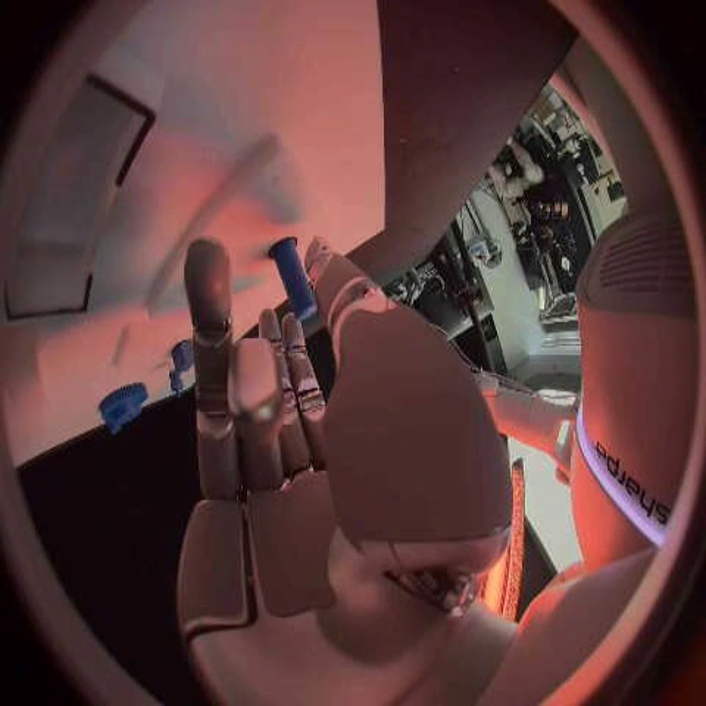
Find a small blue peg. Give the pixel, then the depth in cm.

(293, 272), 11.8 centimeters

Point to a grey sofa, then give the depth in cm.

I can't see the grey sofa here.

